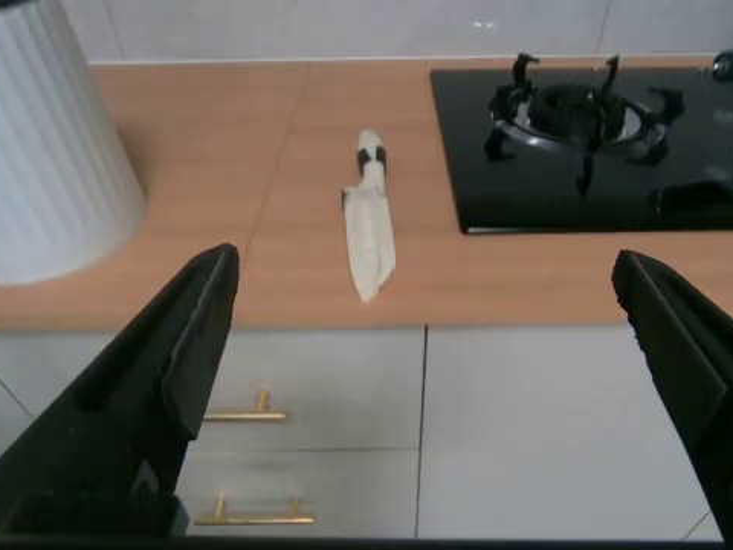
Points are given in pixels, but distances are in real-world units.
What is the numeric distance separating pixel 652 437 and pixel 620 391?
13.7cm

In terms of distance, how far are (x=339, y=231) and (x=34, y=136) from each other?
24.7 cm

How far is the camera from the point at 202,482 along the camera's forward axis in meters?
0.642

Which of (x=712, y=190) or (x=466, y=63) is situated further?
(x=466, y=63)

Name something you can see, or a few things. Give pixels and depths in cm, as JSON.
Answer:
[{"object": "knife", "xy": [370, 229], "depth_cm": 45.5}, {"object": "white slotted holder", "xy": [12, 145], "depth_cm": 36.2}, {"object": "hob", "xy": [625, 153], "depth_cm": 57.1}]

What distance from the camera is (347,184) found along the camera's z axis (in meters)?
0.539

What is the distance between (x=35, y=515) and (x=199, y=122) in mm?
666

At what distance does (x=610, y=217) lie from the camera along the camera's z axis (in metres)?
0.480

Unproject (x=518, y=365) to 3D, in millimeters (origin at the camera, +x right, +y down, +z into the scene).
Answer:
(145, 86, 465)

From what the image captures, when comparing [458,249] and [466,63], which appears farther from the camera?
[466,63]

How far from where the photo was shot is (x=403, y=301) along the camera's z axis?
15.90 inches

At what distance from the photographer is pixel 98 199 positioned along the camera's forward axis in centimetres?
43.2

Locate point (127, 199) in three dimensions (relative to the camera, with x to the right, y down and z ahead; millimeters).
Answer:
(-219, -70, 468)

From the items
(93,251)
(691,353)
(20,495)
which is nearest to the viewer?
(20,495)

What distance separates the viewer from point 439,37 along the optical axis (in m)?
0.829

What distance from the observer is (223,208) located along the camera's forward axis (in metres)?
0.509

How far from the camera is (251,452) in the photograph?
1.938 feet

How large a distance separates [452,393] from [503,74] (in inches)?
20.79
